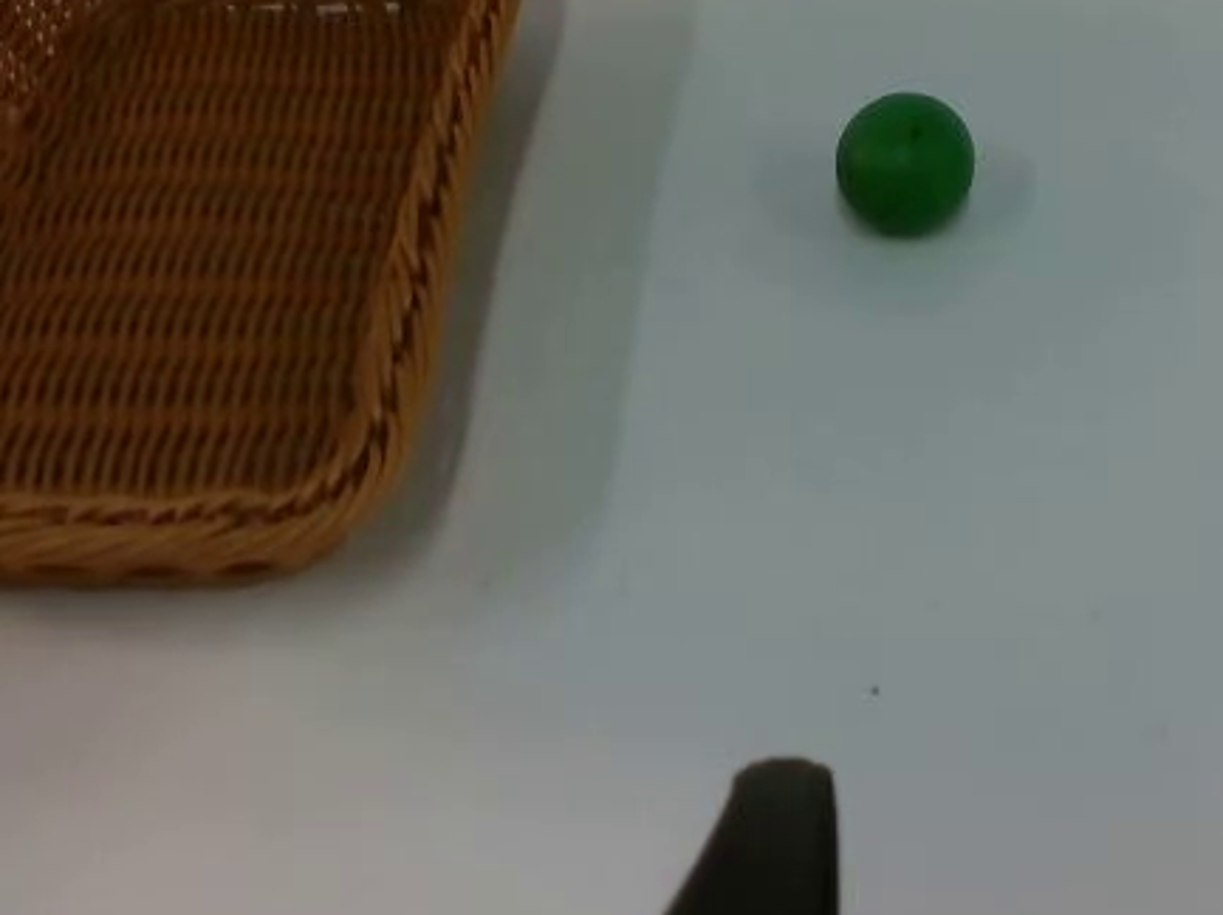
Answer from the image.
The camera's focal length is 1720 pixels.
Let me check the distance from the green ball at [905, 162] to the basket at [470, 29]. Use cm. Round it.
14 cm.
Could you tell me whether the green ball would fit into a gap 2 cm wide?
Nope.
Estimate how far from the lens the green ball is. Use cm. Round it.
53 cm.
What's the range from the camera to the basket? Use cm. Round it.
53 cm.
